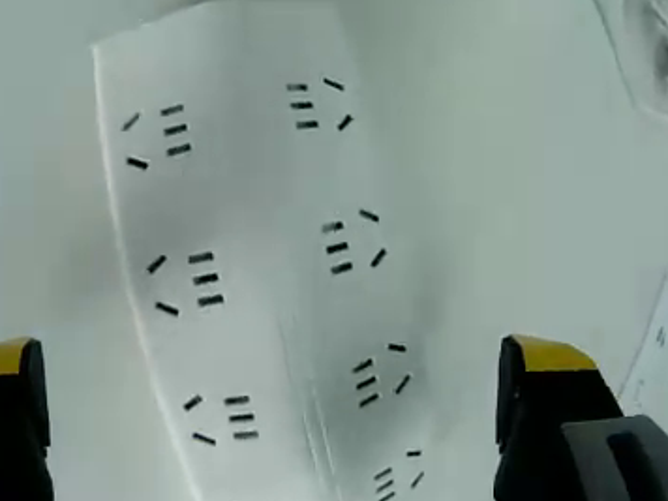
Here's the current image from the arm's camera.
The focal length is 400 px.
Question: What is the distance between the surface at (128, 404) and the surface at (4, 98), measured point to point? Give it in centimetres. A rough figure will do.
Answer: 14

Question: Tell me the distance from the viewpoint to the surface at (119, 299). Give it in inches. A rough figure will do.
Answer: 5

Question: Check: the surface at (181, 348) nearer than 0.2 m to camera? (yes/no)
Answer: yes

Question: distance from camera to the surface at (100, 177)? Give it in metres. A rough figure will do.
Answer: 0.13

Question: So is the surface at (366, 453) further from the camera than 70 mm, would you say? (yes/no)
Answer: yes

